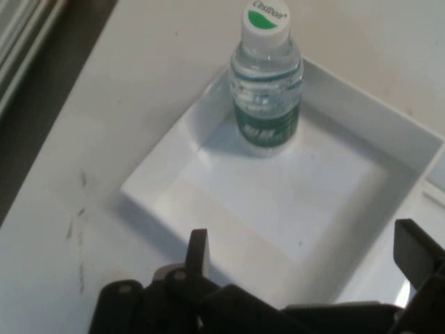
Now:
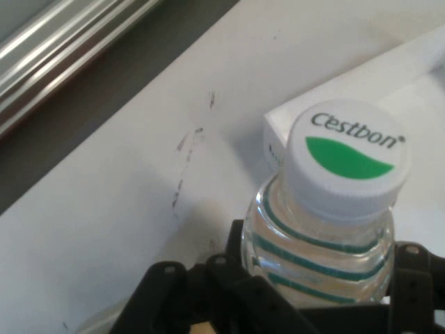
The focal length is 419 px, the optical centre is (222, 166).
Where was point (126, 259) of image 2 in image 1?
out of view
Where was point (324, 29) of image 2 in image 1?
[156, 80]
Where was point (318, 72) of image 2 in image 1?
[165, 119]
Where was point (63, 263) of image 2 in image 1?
out of view
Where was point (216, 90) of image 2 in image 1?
[83, 170]
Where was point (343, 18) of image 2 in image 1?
[169, 64]
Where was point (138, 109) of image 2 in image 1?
[19, 215]
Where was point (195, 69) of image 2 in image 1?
[57, 158]
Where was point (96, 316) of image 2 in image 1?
out of view
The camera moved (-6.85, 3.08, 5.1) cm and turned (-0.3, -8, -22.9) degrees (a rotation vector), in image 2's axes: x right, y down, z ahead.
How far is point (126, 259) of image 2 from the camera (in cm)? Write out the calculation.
Match in image 1: out of view, so can't triangulate
Estimated depth ~ 35.7 cm
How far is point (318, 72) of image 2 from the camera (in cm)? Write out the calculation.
Match in image 1: (165, 119)
Lens distortion: small
Without the rotation = (165, 119) rotated by (0.3, 8, 22.9) degrees = (245, 110)
Shift in x = 245 - 318 = -73 px
Pixels from centre = 245 - 222 = 23 px
Depth = (focal length * move right - pixels from centre * move ahead) / shift = (419 * (-6.85) - 23 * 5.1) / (-73) = (-2870.15 - 117.3) / (-73) = -2987.45 / (-73) = 40.9 cm
